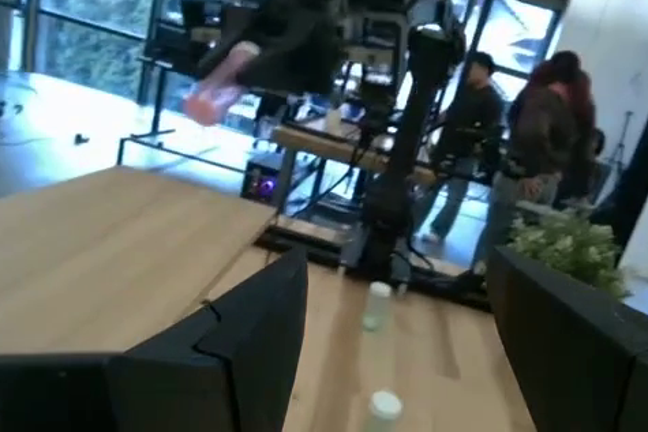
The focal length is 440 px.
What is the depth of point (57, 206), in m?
0.374
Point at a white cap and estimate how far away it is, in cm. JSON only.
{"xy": [381, 289], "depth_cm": 61.0}
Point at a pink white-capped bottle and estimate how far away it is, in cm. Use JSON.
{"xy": [217, 91], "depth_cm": 26.6}
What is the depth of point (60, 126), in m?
3.807
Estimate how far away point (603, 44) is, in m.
4.377
